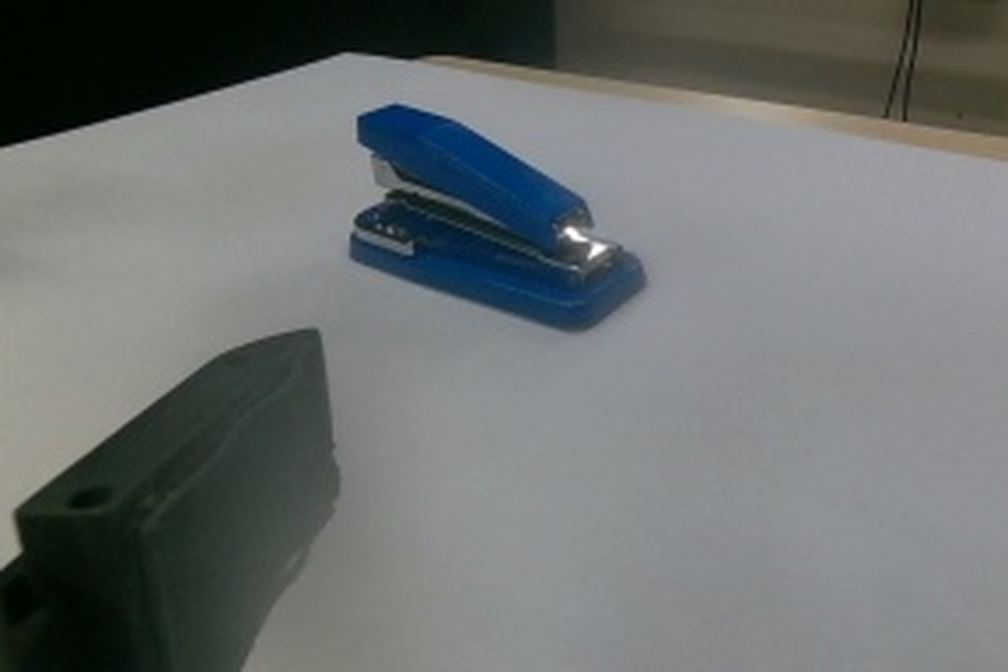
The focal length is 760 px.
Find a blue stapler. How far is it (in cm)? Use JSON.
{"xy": [474, 229], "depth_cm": 30.6}
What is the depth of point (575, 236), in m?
0.287
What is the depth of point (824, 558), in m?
0.186
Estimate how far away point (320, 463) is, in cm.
8.9
